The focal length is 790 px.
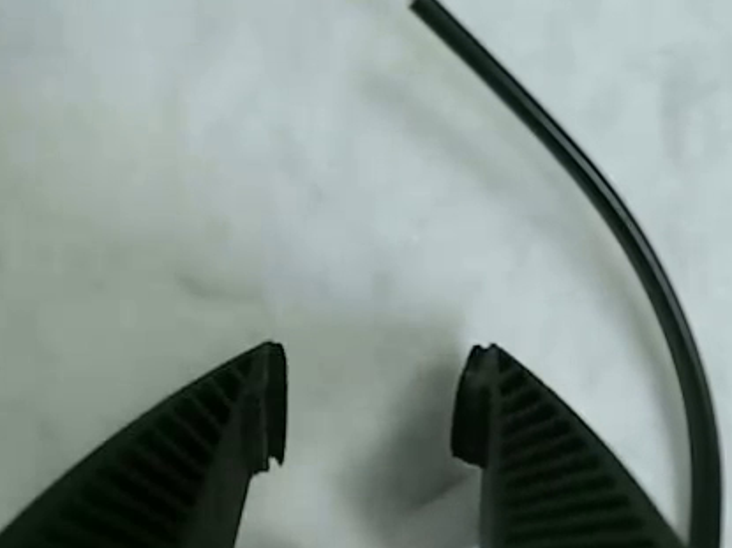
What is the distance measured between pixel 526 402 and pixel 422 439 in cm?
2.6

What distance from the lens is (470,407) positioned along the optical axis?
0.12 meters

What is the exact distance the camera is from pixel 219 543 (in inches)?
4.09

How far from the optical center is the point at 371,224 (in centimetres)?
13.4

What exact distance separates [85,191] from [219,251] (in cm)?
2.5

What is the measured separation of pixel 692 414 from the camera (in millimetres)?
134

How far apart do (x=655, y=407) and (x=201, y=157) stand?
0.286 feet

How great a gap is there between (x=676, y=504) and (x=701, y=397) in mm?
20

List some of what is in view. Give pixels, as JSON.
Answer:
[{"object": "curved black cord", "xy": [598, 203]}]

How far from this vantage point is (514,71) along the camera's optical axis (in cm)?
13.1

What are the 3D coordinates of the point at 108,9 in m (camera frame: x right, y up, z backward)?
(-0.043, 0.044, -0.130)

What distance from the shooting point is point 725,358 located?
0.14 meters

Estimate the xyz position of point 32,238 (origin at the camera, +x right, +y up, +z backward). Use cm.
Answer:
(-5.7, 0.6, -13.4)

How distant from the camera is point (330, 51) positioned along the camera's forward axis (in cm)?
13.1

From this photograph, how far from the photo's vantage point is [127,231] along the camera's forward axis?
134 millimetres
